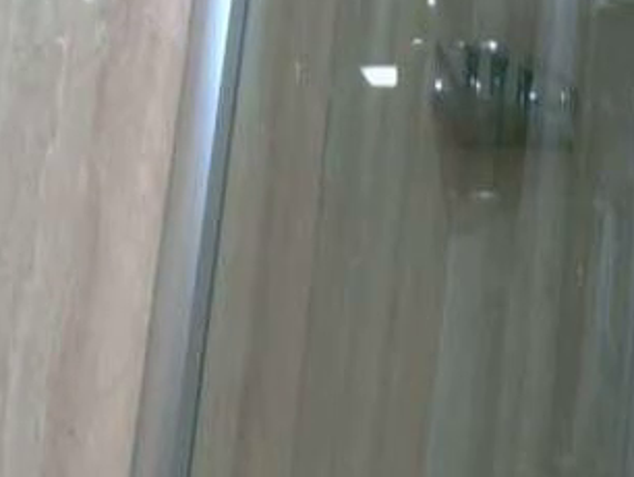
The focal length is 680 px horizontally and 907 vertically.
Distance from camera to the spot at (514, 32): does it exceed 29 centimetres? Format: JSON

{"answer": true}

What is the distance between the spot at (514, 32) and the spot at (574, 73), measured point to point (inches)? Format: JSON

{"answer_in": 2.0}

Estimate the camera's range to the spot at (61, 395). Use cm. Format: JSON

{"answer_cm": 50.2}

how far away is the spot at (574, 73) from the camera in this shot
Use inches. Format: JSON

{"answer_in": 19.5}

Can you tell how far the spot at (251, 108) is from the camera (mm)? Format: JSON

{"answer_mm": 599}

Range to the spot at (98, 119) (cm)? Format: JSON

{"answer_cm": 52.8}

